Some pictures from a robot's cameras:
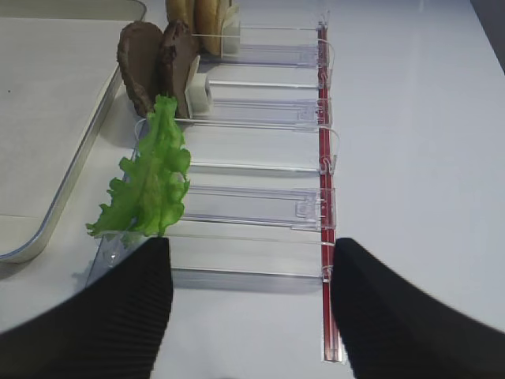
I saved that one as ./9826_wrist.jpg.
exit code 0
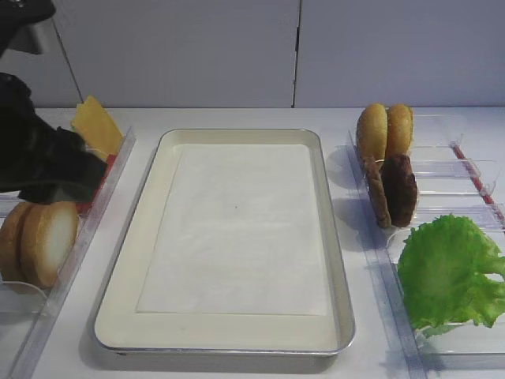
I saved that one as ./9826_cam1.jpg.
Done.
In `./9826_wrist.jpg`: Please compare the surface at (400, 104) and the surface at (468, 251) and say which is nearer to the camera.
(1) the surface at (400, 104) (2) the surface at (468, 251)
(2) the surface at (468, 251)
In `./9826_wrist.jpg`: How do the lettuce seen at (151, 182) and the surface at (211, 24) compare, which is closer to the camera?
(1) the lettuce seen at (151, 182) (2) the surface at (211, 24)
(1) the lettuce seen at (151, 182)
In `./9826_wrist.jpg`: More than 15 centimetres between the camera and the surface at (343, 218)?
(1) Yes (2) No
(1) Yes
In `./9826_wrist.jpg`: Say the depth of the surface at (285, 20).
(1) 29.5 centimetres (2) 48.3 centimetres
(2) 48.3 centimetres
